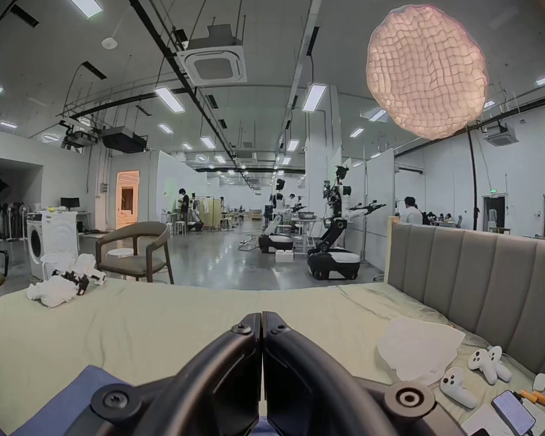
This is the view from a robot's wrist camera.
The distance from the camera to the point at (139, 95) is 3.89 metres.
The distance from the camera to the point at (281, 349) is 0.08 metres.
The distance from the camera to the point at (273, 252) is 4.18 metres.
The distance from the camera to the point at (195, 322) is 0.65 metres.
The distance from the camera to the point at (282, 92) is 5.98 metres.
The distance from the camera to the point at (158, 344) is 0.49 metres.
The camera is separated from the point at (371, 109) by 6.29 metres.
